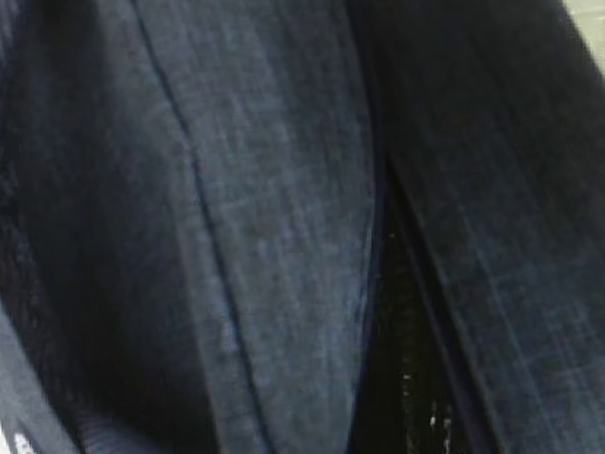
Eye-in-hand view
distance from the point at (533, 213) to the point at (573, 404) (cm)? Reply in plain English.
Best guess: 3 cm.
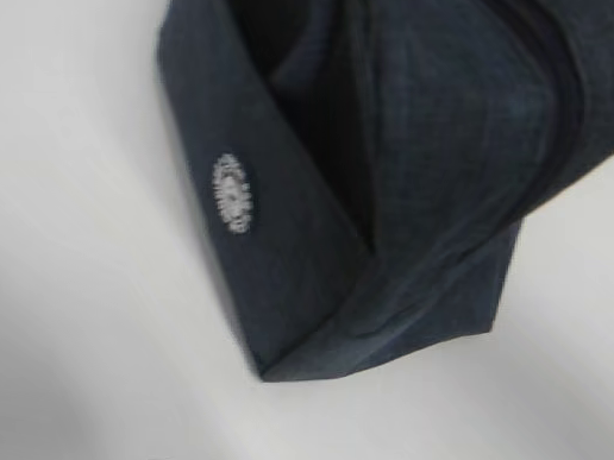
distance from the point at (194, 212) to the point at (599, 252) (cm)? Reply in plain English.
Best guess: 17 cm.
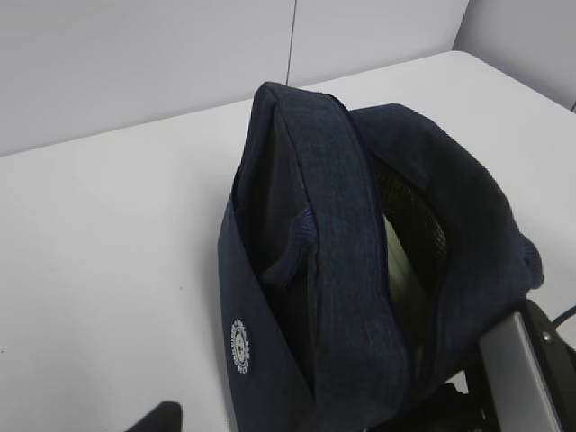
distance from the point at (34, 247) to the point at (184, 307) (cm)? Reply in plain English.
Best guess: 14 cm.
